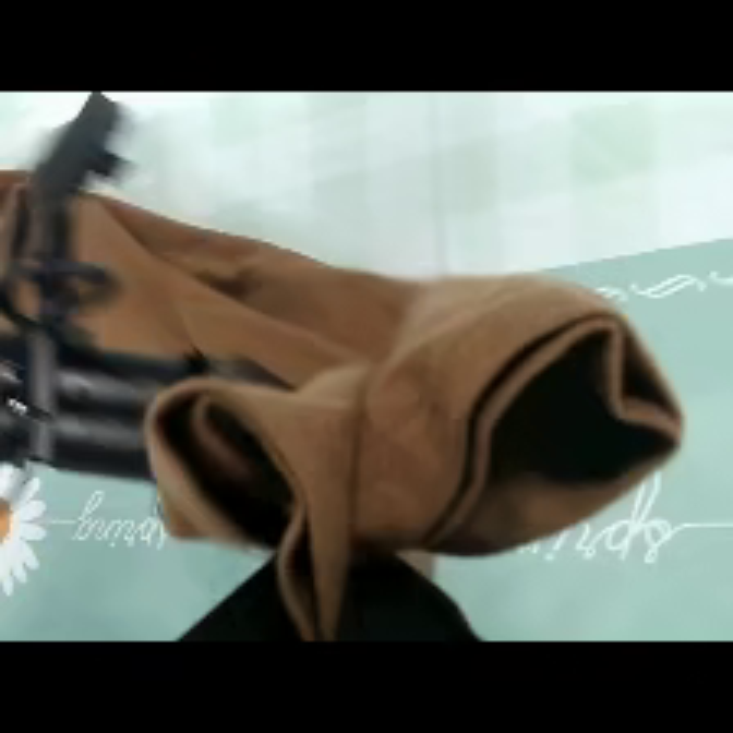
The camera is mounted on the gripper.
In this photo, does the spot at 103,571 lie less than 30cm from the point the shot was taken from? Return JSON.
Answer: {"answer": false}
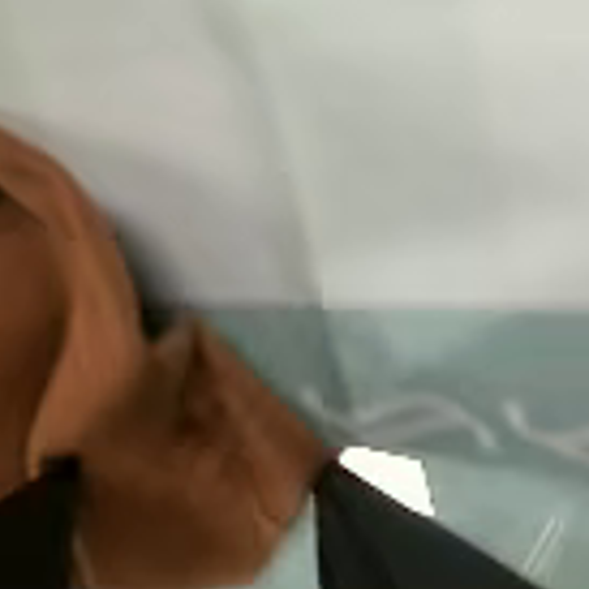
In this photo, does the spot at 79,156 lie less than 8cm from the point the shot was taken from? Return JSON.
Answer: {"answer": false}
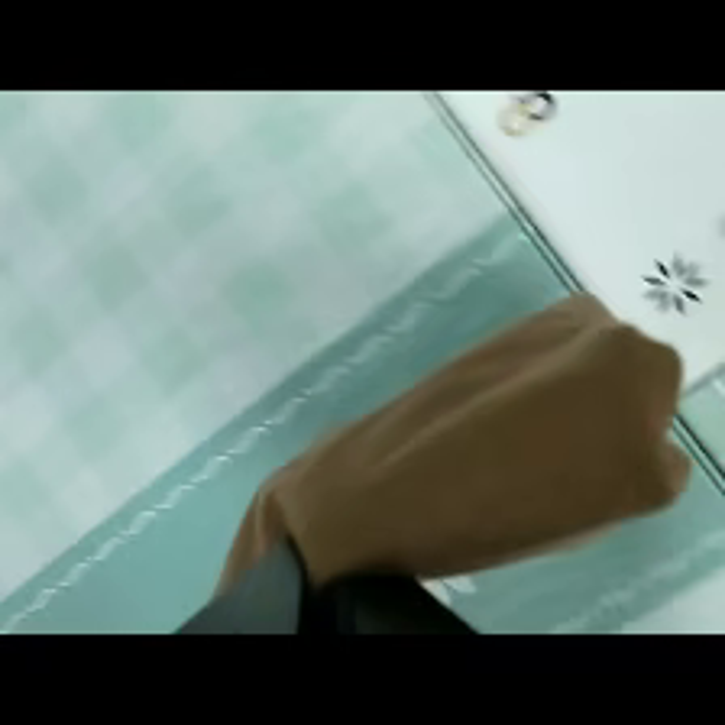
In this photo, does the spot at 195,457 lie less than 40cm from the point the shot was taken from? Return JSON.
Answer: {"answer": false}
